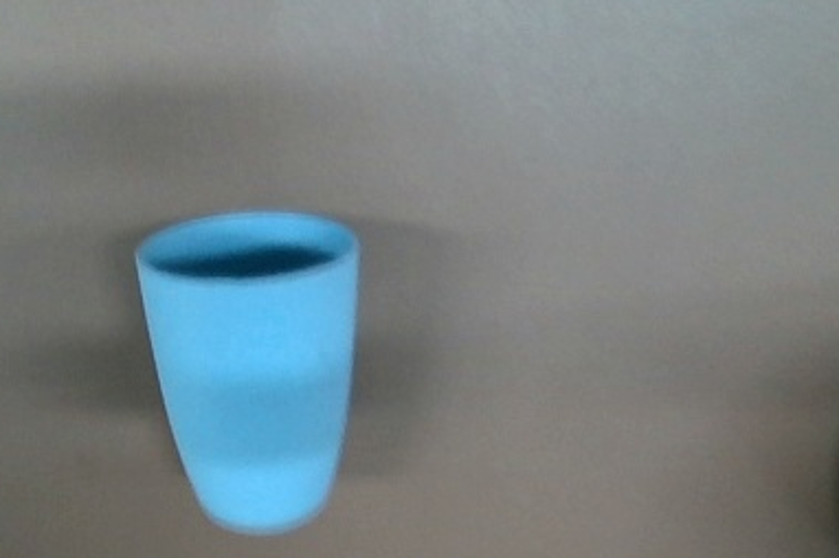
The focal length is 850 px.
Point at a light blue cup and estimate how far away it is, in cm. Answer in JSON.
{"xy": [247, 291], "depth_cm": 27.7}
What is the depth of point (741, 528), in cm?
36.9
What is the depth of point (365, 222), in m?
0.326
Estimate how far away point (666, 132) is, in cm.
30.9
